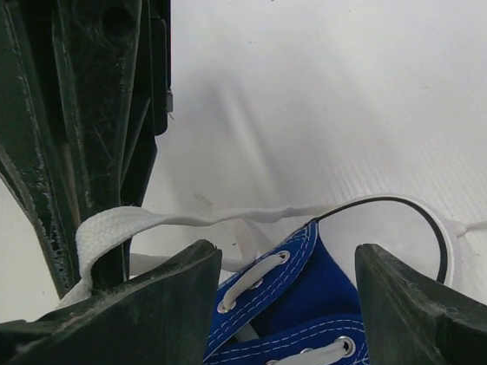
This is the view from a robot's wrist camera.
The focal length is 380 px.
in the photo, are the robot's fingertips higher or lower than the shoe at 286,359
Higher.
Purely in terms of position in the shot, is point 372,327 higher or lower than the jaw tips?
Lower.
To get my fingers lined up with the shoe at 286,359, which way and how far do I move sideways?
Right 0.1 cm.
